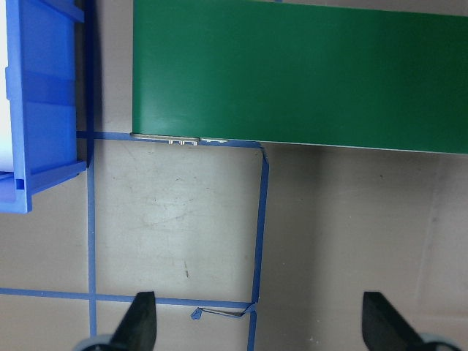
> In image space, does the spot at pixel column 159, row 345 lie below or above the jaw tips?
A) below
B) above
A
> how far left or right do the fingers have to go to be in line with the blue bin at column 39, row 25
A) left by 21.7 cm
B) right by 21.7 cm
A
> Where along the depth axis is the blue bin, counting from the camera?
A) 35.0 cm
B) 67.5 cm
A
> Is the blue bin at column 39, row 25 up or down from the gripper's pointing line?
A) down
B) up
B
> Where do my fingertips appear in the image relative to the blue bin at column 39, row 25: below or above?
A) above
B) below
B
